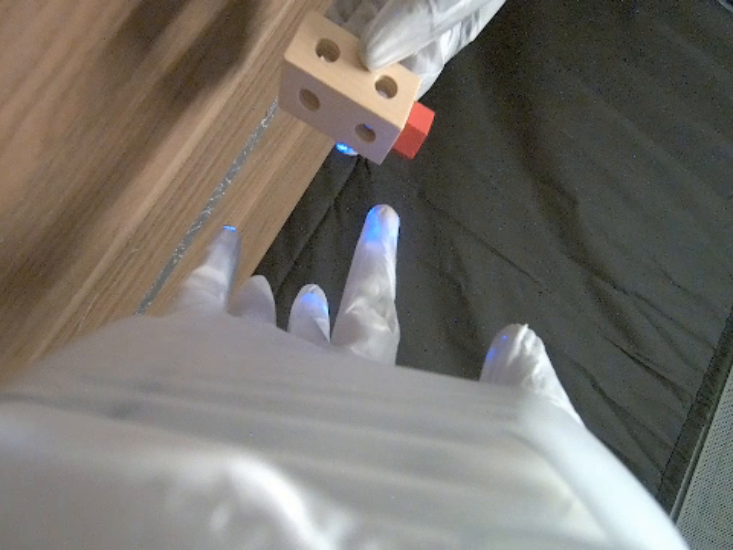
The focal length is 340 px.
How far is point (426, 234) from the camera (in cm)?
62.8
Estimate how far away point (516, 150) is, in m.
0.659
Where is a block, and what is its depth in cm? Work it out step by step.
Position in the image: (348, 100)
Edge pixels: (285, 52), (403, 123)
Apparent span = √((403 − 285)² + (123 − 52)²) = 138 px
Physical span ≈ 5.8 cm
Distance from the camera = focal length × physical span / apparent span = 340 × 5.8 / 138 = 14.3 cm
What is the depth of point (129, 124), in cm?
20.6
